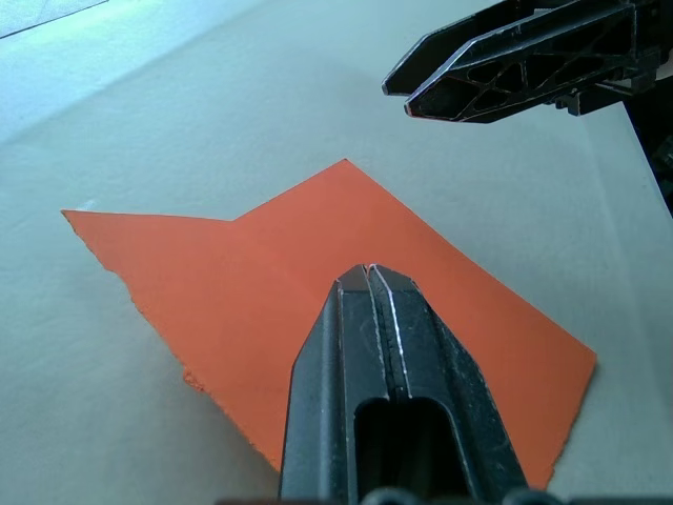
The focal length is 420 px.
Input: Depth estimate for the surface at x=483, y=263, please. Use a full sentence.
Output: The depth of the surface at x=483, y=263 is 7.4 in.
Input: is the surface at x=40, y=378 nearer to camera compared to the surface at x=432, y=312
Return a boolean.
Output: false
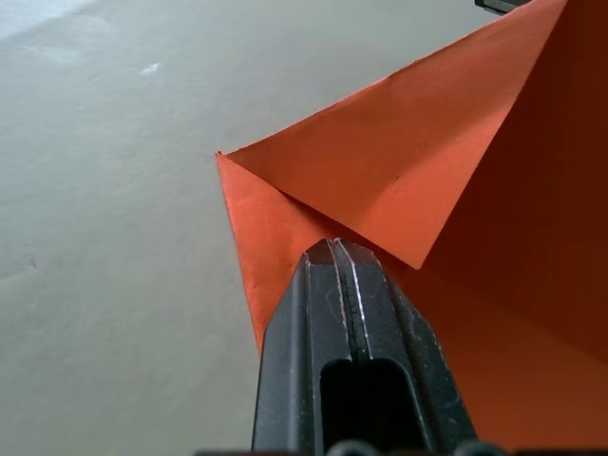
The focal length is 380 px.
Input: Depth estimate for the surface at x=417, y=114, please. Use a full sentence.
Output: The depth of the surface at x=417, y=114 is 3.9 in.
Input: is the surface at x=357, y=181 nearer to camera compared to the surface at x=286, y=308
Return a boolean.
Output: false
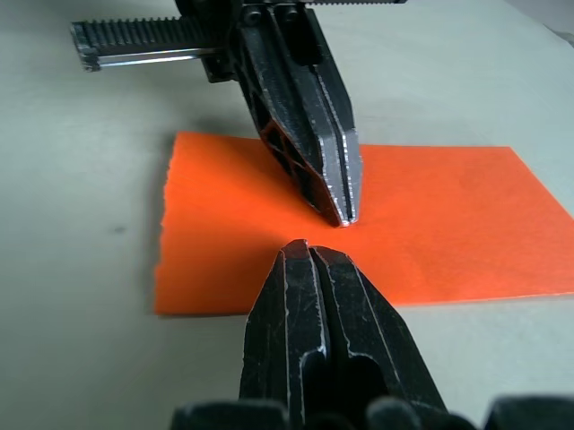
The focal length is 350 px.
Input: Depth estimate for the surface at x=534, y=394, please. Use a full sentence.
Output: The depth of the surface at x=534, y=394 is 3.7 in.
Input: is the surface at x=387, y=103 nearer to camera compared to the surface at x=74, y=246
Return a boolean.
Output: false
